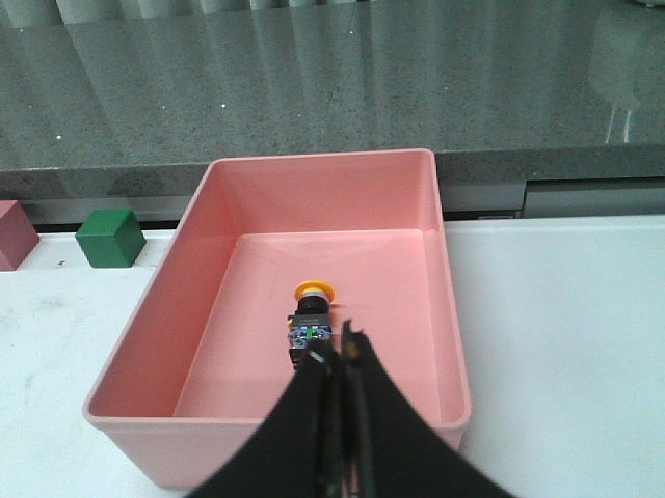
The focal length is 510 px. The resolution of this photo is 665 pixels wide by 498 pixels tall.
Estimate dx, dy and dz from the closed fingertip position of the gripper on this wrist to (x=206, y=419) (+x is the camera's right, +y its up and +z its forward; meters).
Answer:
(-0.076, -0.077, 0.190)

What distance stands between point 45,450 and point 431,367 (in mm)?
325

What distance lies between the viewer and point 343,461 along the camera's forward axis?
0.322ft

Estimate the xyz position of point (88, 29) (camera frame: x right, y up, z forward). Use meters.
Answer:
(-0.500, 0.432, 1.075)

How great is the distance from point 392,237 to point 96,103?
48.1cm

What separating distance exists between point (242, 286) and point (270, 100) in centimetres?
28.9

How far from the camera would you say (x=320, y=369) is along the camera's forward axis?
0.315ft

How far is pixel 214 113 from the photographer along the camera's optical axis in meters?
0.679

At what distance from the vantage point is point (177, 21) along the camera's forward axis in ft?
3.481

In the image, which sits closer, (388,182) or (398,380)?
(398,380)

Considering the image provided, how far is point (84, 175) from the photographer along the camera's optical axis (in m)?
0.597

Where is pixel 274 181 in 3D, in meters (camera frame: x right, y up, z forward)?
(-0.059, 0.061, 0.557)

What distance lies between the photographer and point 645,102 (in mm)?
586

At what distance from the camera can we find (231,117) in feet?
2.184

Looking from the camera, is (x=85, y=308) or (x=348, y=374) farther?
(x=85, y=308)

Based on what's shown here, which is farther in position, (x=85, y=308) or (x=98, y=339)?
(x=85, y=308)

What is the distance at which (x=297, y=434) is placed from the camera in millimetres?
76

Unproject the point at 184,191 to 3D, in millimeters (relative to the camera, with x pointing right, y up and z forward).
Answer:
(-169, 53, 600)

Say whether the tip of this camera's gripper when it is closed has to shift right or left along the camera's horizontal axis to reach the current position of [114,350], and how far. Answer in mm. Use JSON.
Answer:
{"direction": "left", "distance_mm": 151}

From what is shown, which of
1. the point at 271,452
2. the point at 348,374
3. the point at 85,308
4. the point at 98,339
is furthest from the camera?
the point at 85,308

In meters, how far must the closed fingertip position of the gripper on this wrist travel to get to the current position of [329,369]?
0.022

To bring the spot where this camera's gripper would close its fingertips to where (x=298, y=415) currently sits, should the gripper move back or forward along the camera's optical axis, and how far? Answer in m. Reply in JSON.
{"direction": "back", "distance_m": 0.035}

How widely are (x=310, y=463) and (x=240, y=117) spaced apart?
632mm

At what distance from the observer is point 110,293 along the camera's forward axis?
1.837 feet

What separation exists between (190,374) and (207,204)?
16.8 centimetres

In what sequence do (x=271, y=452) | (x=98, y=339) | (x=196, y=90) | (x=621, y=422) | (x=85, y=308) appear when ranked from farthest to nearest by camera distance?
(x=196, y=90) > (x=85, y=308) > (x=98, y=339) > (x=621, y=422) > (x=271, y=452)

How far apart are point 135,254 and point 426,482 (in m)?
0.587
